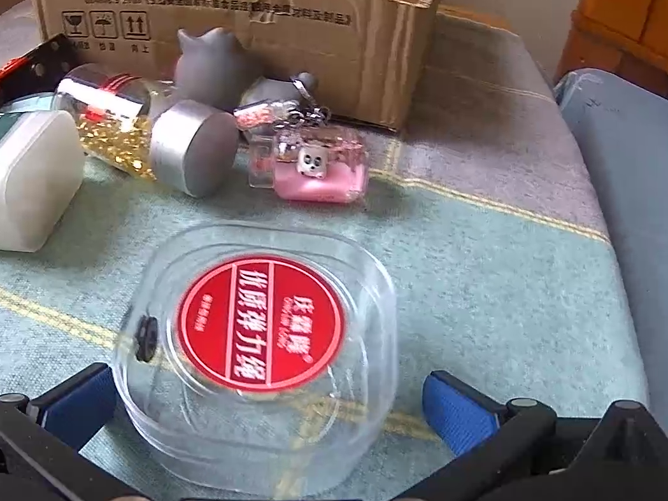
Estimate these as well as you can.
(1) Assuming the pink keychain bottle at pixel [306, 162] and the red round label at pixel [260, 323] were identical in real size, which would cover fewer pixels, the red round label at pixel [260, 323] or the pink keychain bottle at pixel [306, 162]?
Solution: the pink keychain bottle
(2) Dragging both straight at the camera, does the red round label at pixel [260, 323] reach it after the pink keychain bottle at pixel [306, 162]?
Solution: no
